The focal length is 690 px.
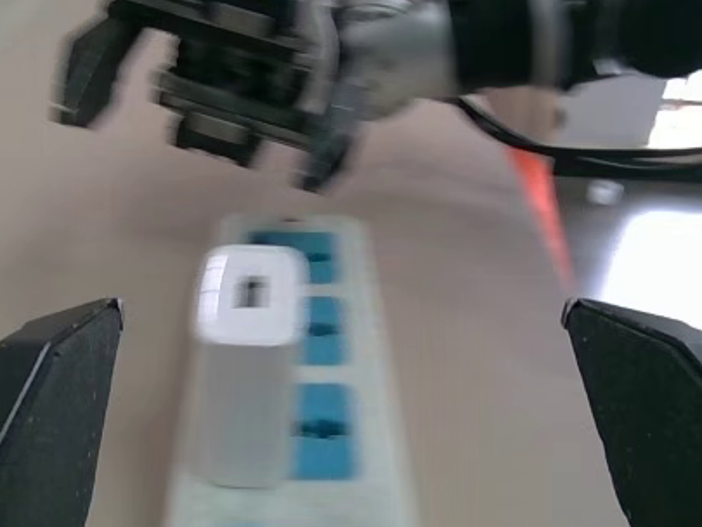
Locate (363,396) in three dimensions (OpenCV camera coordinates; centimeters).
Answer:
(0.3, 3.7, 19.1)

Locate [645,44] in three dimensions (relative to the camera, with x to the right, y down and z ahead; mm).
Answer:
(118, -89, 290)

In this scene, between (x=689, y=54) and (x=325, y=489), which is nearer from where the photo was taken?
(x=325, y=489)

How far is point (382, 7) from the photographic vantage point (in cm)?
31.5

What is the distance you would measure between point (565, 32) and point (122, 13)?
0.187 metres

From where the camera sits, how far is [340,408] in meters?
0.185

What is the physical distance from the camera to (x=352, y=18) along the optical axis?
0.311 meters

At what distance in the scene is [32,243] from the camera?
0.286 metres

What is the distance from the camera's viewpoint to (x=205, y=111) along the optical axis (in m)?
0.253

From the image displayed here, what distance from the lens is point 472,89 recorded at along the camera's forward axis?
13.00 inches

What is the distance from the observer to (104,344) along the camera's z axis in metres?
0.093

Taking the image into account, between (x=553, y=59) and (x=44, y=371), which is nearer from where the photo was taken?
(x=44, y=371)

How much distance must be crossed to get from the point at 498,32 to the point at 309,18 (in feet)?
0.341

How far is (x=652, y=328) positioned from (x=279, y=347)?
0.245 feet

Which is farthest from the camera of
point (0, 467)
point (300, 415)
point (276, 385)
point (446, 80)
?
point (446, 80)

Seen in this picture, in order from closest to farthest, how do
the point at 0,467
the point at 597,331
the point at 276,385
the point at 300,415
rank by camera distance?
the point at 0,467 → the point at 597,331 → the point at 276,385 → the point at 300,415

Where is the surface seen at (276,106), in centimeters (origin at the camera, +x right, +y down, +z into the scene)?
(-2.8, -5.8, 25.4)

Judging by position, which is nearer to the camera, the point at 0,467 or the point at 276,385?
the point at 0,467

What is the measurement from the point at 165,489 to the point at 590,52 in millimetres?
249

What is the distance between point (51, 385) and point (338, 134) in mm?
199

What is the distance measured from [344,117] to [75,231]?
13.2 centimetres

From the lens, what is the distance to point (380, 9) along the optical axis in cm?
31.4

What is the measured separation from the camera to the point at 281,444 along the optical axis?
155 millimetres
